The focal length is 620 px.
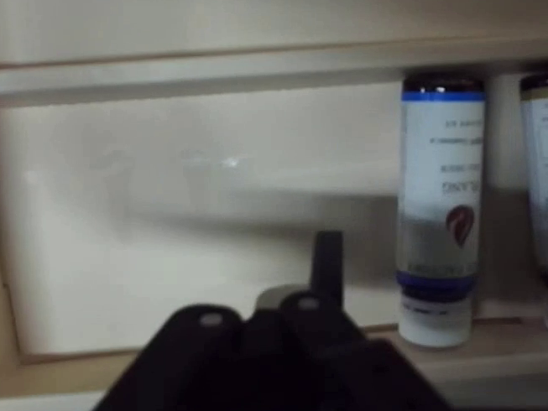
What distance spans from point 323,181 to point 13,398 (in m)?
0.110

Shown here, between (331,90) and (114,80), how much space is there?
63 millimetres

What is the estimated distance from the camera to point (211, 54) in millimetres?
188

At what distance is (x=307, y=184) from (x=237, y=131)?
0.027 metres

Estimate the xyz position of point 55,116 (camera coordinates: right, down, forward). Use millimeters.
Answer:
(-65, -27, 194)

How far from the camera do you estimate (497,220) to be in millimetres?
194

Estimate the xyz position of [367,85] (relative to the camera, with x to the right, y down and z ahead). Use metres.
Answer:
(0.029, -0.037, 0.189)

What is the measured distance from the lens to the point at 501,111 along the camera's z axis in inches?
7.31

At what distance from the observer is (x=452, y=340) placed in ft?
0.595

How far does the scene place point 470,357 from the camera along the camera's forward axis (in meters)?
0.180

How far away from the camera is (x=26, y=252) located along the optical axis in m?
0.202

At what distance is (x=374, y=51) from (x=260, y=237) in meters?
0.069

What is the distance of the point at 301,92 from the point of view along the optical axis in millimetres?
190

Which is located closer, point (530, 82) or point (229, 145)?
point (530, 82)

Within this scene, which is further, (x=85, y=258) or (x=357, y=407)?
(x=85, y=258)

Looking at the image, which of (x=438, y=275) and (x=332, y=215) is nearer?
(x=438, y=275)

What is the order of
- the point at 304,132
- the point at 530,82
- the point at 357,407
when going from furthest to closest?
the point at 304,132 > the point at 530,82 > the point at 357,407

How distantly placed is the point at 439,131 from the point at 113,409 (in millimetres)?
114

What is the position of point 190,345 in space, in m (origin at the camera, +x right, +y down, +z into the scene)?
(-0.014, 0.024, 0.109)

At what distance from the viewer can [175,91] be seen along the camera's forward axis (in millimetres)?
182

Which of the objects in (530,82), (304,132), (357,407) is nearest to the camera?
(357,407)

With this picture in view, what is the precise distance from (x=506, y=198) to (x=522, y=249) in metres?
0.018

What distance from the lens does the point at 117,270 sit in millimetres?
202
